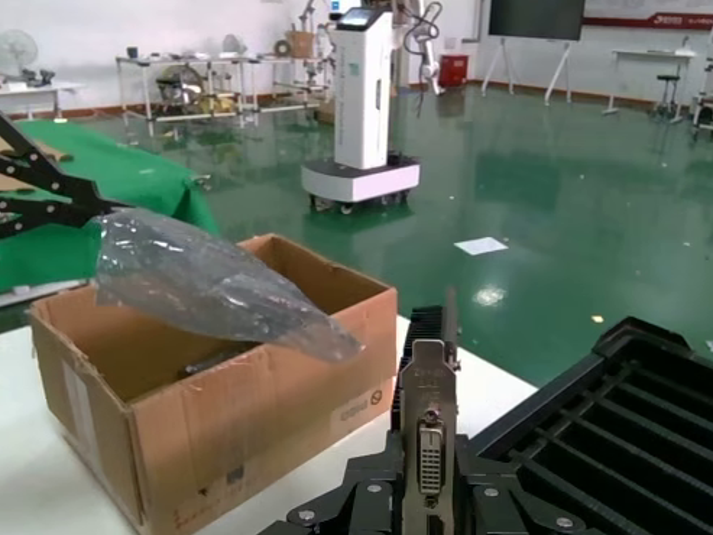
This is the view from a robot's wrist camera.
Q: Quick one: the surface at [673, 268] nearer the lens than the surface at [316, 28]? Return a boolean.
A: True
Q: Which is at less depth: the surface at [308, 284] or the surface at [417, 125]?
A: surface at [308, 284]
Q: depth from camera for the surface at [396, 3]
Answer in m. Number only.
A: 3.24
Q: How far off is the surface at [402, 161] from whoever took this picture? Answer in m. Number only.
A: 3.66
